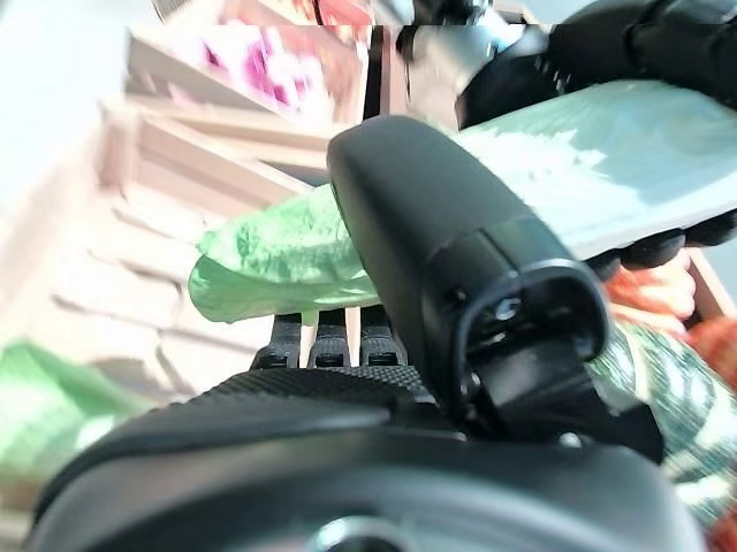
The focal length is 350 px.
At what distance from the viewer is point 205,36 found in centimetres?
71.3

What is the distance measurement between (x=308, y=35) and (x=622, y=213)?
0.932 meters

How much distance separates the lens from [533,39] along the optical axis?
0.199 meters

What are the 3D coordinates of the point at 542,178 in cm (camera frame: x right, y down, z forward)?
(6.0, -3.0, 11.9)

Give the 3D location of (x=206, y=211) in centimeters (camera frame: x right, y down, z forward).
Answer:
(-24.1, -8.6, 53.9)

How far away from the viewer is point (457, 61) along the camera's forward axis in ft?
0.677

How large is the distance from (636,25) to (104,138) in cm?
50.9

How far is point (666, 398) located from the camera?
246mm

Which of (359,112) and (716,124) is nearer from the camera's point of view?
(716,124)

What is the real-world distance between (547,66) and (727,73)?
0.313 ft

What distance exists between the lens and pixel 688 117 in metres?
0.121

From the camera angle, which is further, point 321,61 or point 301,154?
point 321,61

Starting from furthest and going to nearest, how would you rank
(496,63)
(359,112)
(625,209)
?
(359,112), (496,63), (625,209)

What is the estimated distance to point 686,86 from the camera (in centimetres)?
12.6

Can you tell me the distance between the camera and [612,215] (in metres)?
0.116

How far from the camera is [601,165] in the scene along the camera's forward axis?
4.74 inches

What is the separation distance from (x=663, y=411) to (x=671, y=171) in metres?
0.210

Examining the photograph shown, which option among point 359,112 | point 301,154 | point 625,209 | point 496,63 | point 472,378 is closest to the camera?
point 472,378

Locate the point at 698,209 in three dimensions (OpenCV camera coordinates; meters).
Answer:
(0.118, -0.020, 0.124)

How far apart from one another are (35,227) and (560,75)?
0.462 metres

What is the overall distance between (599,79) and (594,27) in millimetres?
22

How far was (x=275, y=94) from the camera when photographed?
0.776 metres
